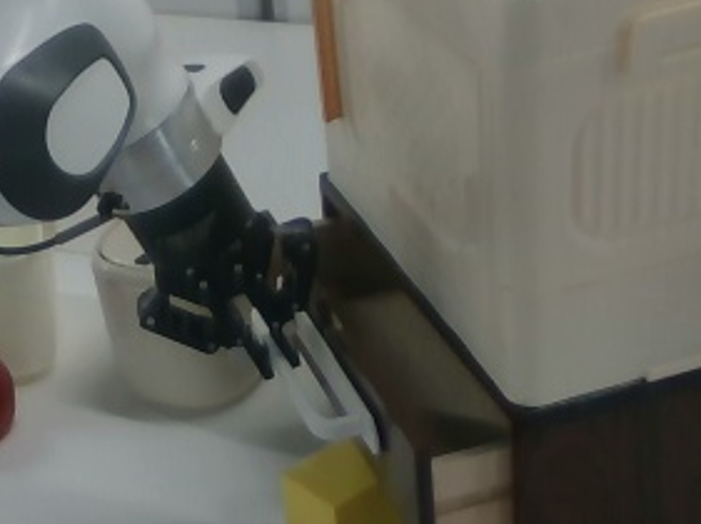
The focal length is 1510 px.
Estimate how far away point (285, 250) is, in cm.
98.5
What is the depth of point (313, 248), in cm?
97.7
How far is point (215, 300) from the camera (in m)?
0.987
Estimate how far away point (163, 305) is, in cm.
100.0
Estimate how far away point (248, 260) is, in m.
0.977
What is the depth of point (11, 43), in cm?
79.7
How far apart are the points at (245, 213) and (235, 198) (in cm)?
1.4
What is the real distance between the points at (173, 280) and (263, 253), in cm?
6.1
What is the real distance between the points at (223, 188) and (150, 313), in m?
0.109
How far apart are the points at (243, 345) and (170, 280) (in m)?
0.074
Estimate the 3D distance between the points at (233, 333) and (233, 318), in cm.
1.7
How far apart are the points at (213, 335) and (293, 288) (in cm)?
6.4
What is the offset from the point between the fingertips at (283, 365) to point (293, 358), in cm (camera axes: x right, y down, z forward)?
0.6, -0.5, -1.7
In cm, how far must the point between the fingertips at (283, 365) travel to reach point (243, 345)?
4.3
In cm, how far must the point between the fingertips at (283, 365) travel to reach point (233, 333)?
5.6
